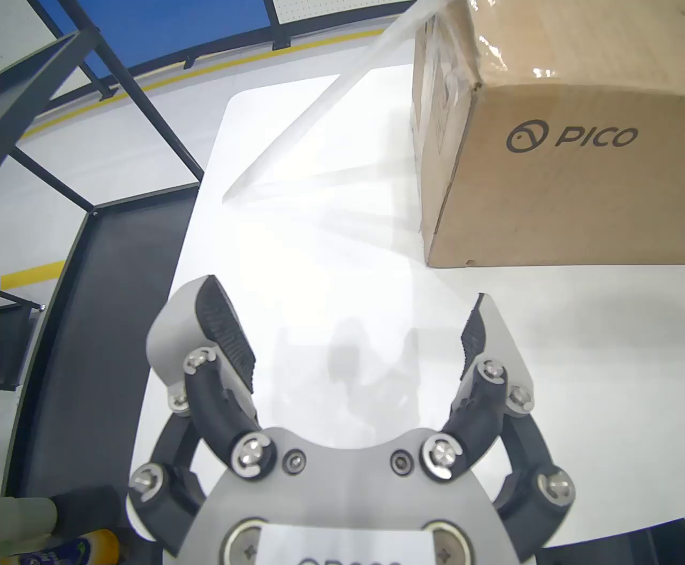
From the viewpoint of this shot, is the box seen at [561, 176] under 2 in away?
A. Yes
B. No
B
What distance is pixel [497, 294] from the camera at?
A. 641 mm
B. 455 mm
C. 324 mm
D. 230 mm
D
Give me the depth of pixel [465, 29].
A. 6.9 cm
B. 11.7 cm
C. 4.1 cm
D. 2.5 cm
B
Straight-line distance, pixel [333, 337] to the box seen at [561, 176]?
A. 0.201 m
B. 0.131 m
A
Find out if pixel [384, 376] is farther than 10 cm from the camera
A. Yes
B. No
A
